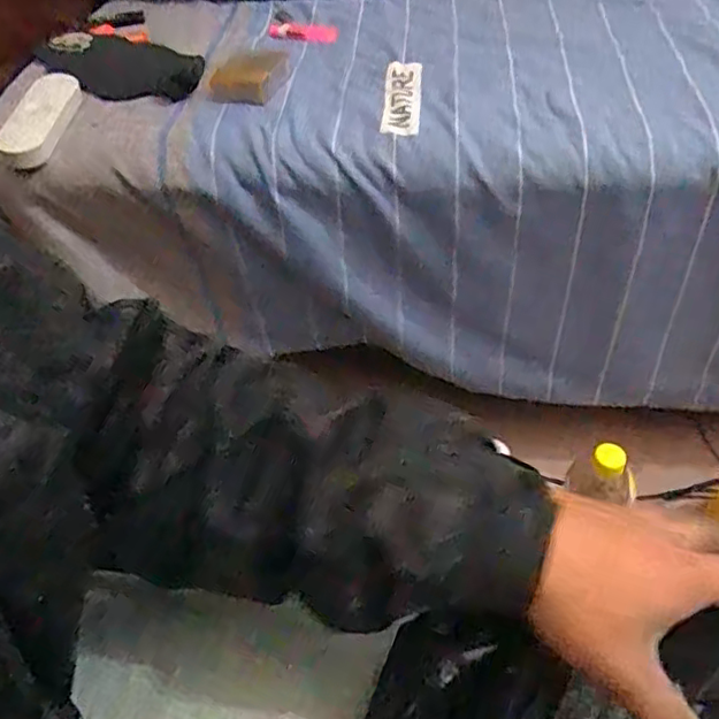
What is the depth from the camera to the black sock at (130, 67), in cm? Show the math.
Edges: (36, 52), (197, 85)
Physical size across the view ≈ 18.7 cm
Size in pixels = sqrt((197 - 36)^2 + (85 - 52)^2) = 164 px
Focal length ≈ 690 px
Distance from the camera = focal length * physical size / size in pixels = 690 * 18.7 / 164 = 78.7 cm
